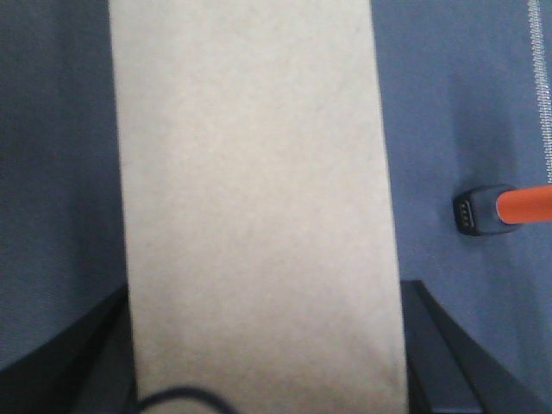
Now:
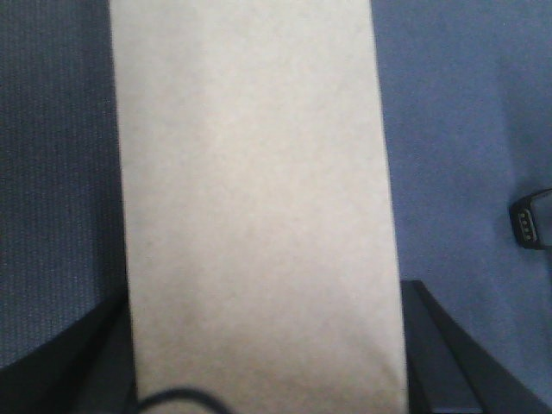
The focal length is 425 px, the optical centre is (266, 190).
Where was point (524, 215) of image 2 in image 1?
[464, 205]
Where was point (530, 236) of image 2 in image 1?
[468, 223]
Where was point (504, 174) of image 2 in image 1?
[450, 171]
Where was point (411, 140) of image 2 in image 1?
hidden
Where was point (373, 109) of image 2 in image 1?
moved
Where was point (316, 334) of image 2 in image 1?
moved
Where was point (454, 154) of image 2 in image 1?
[409, 151]
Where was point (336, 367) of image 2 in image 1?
moved
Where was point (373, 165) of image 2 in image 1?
moved
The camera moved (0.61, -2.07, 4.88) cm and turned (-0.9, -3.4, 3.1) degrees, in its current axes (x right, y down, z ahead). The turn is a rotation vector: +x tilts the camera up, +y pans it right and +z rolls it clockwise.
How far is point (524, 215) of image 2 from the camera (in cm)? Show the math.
Same point in image 1: (464, 205)
Lens distortion: small
With the camera's turn undone = (464, 205) rotated by (0.9, 3.4, -3.1) degrees = (496, 187)
Disparity in x = 496 - 524 = -28 px
Pixels from centre = 496 - 266 = 230 px
Depth = (focal length * move right - pixels from centre * move ahead) / disparity = (425 * 0.61 - 230 * 4.88) / (-28) = (259.25 - 1122.4) / (-28) = -863.15 / (-28) = 30.8 cm
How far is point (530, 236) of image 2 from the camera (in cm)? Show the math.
Same point in image 1: (468, 223)
Lens distortion: small
With the camera's turn undone = (468, 223) rotated by (0.9, 3.4, -3.1) degrees = (501, 205)
Disparity in y = 205 - 236 = -31 px
Pixels from centre = 205 - 190 = 15 px
Depth = (focal length * move down - pixels from centre * move ahead) / disparity = (425 * (-2.07) - 15 * 4.88) / (-31) = (-879.75 - 73.2) / (-31) = -952.95 / (-31) = 30.7 cm
